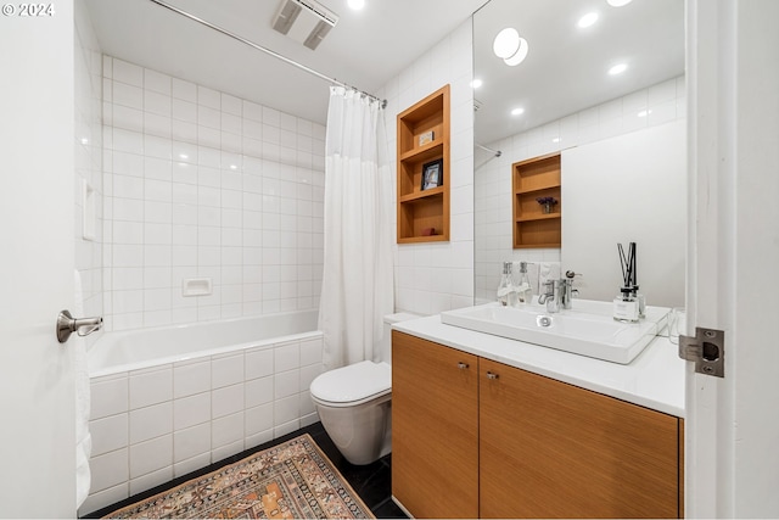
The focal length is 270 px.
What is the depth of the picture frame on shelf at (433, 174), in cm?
179.6
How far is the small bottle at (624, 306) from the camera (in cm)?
100.5
